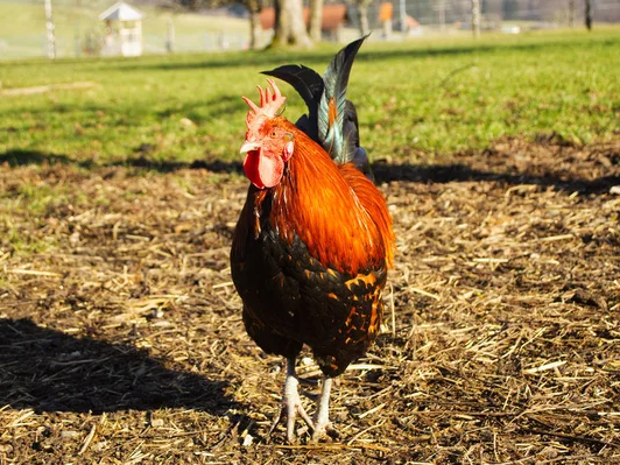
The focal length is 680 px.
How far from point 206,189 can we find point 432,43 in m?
20.5

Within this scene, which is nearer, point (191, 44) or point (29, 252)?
point (29, 252)

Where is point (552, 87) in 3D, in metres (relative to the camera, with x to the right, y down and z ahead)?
(3.46, -2.06, 9.70)

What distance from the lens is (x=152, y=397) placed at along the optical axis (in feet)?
11.5

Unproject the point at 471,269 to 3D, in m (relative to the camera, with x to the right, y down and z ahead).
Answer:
(1.13, 0.26, 4.78)

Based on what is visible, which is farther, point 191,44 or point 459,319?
point 191,44

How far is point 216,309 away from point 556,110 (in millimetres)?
5676

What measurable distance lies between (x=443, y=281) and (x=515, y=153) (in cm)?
280

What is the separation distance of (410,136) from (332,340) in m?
5.49

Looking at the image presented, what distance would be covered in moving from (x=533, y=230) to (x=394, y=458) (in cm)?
285

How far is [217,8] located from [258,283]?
1508 inches

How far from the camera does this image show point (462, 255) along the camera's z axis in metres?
5.00

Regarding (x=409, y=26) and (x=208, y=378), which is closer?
(x=208, y=378)

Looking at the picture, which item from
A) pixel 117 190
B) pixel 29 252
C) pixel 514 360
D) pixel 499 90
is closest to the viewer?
pixel 514 360

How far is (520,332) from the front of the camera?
153 inches

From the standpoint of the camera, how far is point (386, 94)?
1051cm

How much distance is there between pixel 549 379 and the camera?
3438mm

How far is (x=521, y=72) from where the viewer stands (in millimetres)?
11519

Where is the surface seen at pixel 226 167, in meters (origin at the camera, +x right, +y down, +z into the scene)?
(-0.92, -0.72, 7.52)

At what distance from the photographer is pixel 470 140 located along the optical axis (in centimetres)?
756

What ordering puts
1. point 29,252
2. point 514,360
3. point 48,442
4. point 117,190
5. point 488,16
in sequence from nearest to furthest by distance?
point 48,442 → point 514,360 → point 29,252 → point 117,190 → point 488,16

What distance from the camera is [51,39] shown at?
3786 centimetres

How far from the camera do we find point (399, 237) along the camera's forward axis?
5.40m
